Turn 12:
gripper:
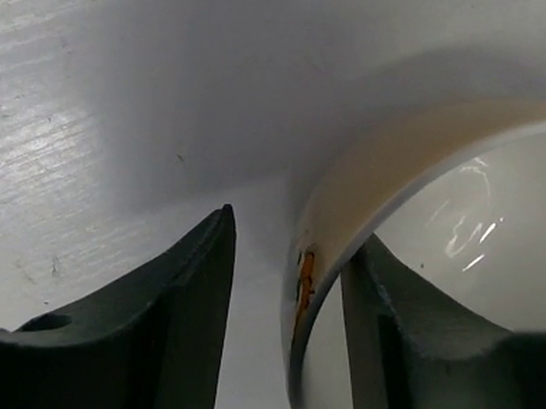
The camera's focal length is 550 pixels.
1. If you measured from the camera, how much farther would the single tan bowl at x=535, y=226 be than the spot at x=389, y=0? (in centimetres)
2.4 cm
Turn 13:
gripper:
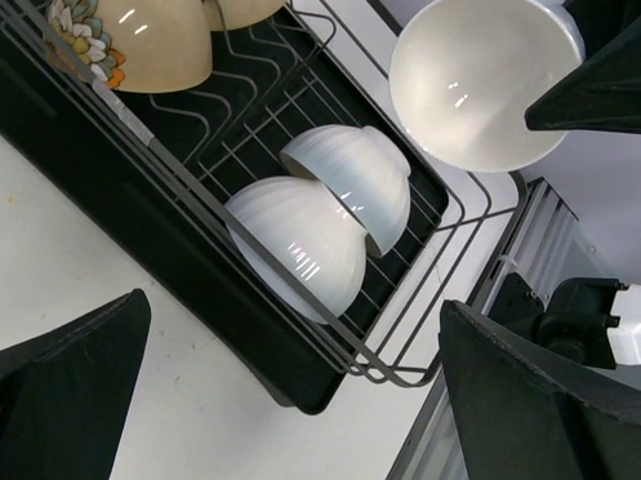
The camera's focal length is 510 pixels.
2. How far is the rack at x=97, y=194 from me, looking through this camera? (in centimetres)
37.3 cm
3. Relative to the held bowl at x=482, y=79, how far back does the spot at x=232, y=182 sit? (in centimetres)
9.9 cm
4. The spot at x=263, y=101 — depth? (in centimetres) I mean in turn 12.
15.4 cm
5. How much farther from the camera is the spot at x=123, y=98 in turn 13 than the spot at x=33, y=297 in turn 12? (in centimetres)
17.9 cm
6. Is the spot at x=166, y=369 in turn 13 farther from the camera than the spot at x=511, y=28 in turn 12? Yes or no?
yes
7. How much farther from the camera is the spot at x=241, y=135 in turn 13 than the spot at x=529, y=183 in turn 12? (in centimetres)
26.5 cm
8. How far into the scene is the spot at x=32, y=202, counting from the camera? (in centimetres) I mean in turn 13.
37.5 cm
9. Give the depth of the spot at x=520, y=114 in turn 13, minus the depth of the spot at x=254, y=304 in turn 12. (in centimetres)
12.1 cm
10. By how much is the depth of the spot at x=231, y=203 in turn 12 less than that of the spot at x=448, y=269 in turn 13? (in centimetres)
42.7 cm
